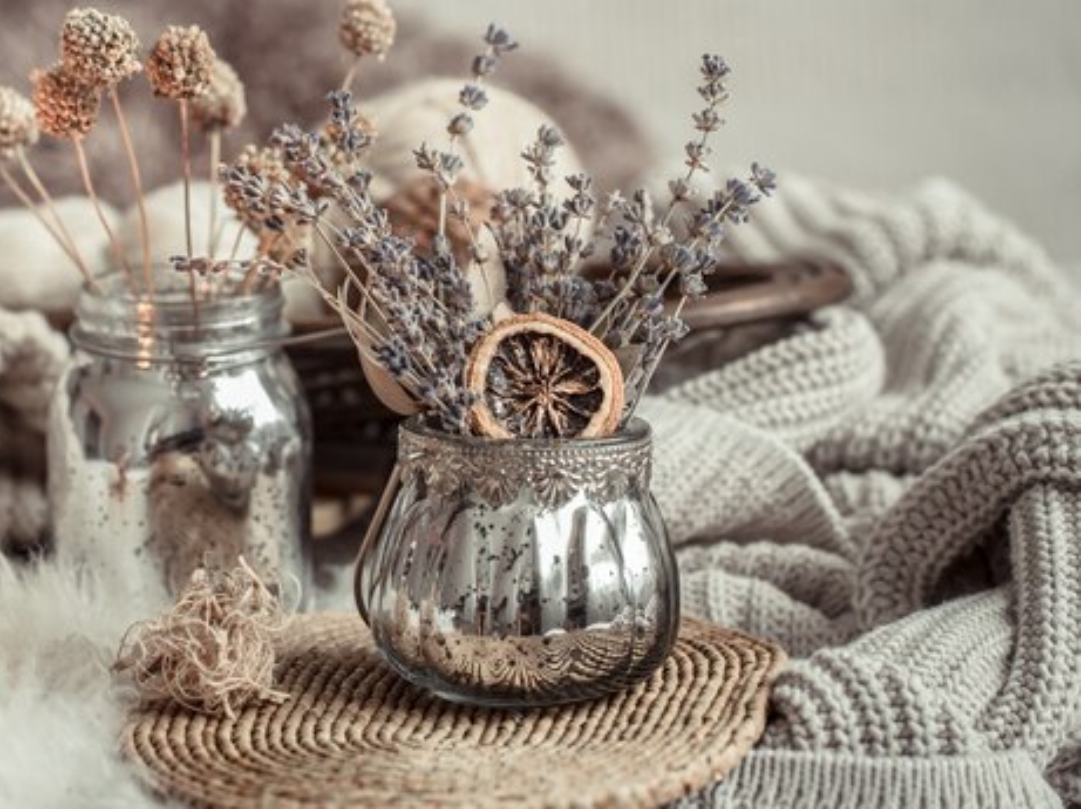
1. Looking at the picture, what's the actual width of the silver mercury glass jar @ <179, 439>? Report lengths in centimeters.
~10 cm
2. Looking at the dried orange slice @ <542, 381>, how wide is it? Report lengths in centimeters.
~5 cm
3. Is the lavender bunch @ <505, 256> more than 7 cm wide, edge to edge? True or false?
true
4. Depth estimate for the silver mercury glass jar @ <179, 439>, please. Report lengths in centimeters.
~114 cm
